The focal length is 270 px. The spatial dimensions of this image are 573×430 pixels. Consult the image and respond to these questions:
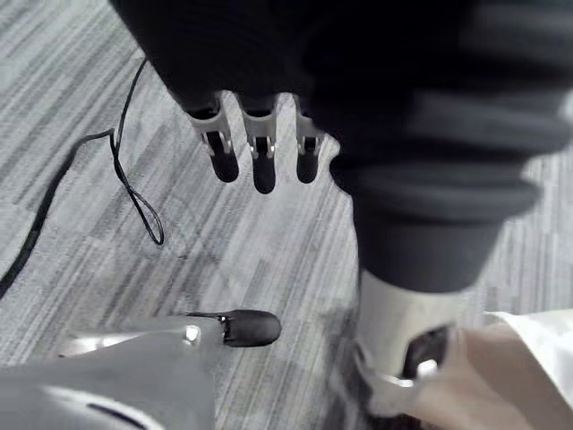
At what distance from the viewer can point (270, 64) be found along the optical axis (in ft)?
0.201

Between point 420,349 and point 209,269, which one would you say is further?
point 209,269

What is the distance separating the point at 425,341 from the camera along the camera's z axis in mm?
96

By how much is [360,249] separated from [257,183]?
14.4cm

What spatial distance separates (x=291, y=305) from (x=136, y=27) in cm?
58.5

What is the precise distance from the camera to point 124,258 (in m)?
0.573

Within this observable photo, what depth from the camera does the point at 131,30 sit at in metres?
0.064

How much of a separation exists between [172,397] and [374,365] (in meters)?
0.111

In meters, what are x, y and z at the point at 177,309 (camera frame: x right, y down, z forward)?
(-0.241, 0.178, 0.560)

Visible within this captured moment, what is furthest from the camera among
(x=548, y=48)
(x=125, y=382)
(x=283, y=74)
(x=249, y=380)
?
(x=249, y=380)

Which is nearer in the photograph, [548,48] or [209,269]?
[548,48]

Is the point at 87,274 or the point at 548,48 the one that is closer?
the point at 548,48

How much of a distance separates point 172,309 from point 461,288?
59.5 centimetres

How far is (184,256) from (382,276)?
594mm

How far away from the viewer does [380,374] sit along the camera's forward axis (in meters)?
0.105

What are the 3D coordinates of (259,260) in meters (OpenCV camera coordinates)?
(-0.080, 0.084, 0.620)

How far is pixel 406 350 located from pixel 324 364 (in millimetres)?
542

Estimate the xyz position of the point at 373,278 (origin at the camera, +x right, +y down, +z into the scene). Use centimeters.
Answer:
(2.0, 1.3, 6.6)

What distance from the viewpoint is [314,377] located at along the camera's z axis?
1.845ft

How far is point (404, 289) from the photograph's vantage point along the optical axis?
62mm

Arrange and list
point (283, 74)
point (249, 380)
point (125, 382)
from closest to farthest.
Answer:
1. point (283, 74)
2. point (125, 382)
3. point (249, 380)

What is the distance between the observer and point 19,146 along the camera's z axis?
1.958 feet

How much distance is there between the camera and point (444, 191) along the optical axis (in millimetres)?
52
